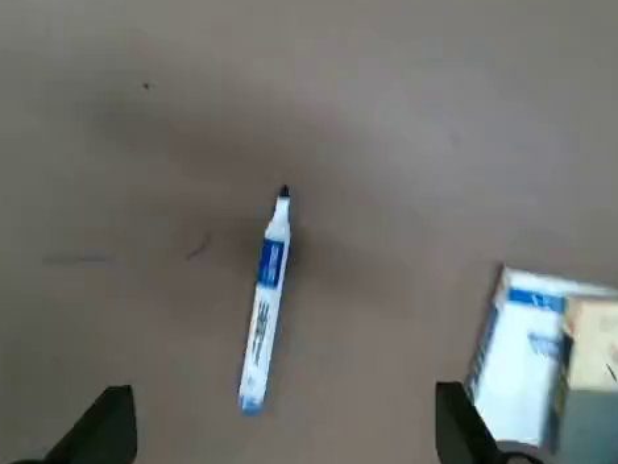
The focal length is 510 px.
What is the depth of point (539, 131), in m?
0.287
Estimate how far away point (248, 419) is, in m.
0.315
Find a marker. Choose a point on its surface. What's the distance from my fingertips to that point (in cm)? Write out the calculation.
Where the fingertips would meet: at (290, 386), depth ≈ 15.6 cm
Marker: at (266, 309), depth ≈ 29.5 cm
Ahead = object depth − fingertip depth = 29.5 − 15.6 = 13.9 cm
Right of the fingertips ≈ -2.1 cm
Down from the fingertips ≈ 0.4 cm
Total distance = √(ahead² + right² + down²) = √(13.9² + (-2.1)² + 0.4²) = 14.1 cm
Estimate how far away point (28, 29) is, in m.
0.288
